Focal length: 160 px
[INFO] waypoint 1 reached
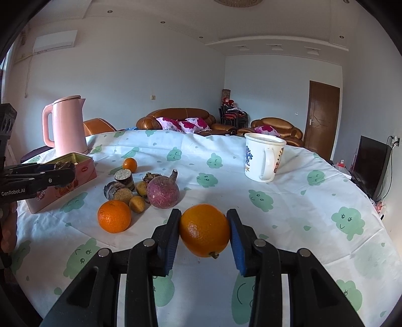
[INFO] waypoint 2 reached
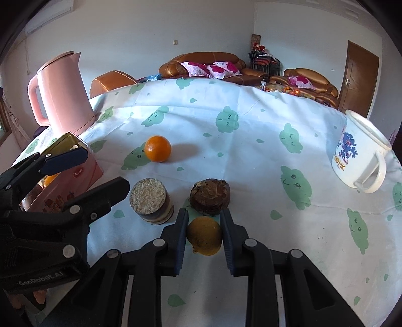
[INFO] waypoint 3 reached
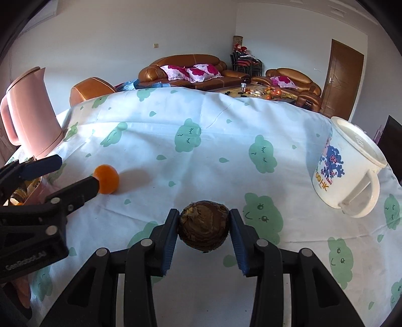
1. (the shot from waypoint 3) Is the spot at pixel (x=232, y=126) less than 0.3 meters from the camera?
yes
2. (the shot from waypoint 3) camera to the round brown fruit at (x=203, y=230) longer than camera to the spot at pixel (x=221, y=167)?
no
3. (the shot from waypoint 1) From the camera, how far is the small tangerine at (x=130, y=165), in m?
0.33 meters
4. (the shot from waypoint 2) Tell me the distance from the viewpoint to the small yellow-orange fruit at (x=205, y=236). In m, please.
0.10 meters
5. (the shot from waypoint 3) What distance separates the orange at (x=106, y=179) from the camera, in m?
0.15 meters
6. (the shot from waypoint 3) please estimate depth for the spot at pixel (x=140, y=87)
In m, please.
1.17 meters
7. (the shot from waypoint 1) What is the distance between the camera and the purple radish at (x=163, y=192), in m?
0.21 meters
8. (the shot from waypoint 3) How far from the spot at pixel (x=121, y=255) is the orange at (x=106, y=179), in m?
0.11 meters
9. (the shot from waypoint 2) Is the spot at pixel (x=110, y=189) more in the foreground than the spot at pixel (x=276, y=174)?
yes
